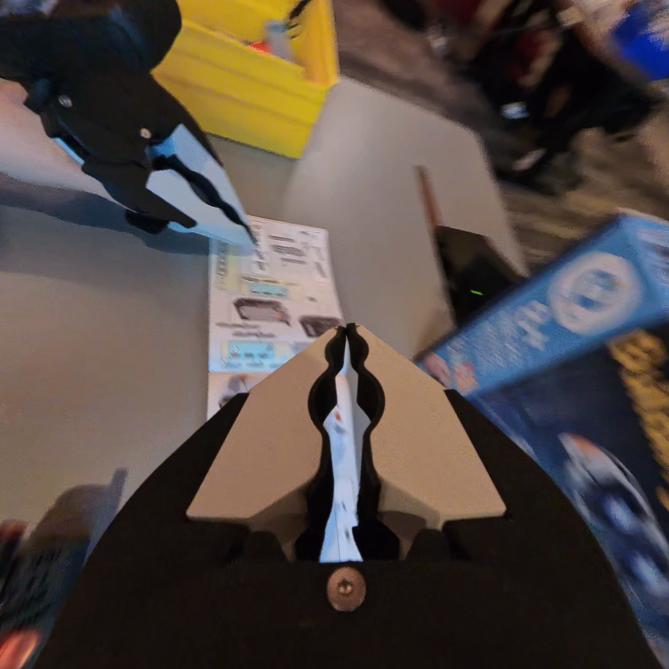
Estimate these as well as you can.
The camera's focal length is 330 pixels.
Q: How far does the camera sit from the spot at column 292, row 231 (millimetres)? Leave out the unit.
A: 386
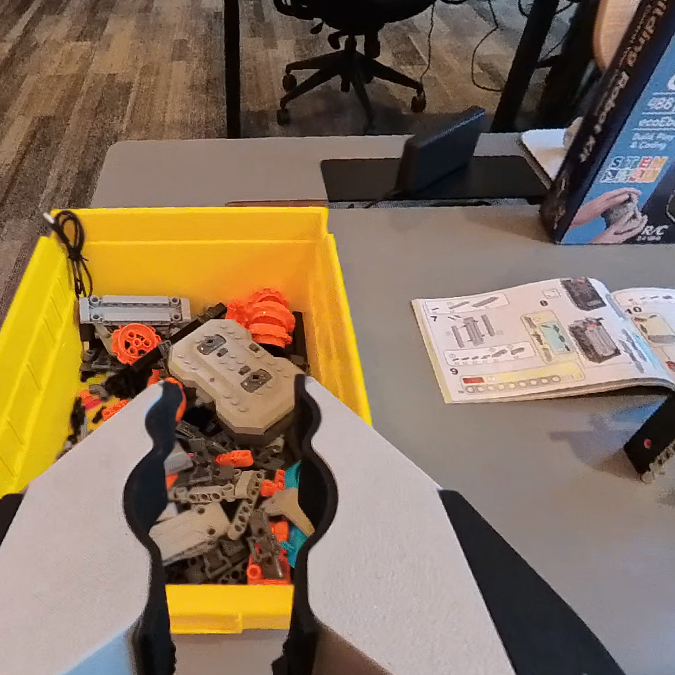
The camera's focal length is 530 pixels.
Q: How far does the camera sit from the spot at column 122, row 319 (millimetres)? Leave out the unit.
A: 407
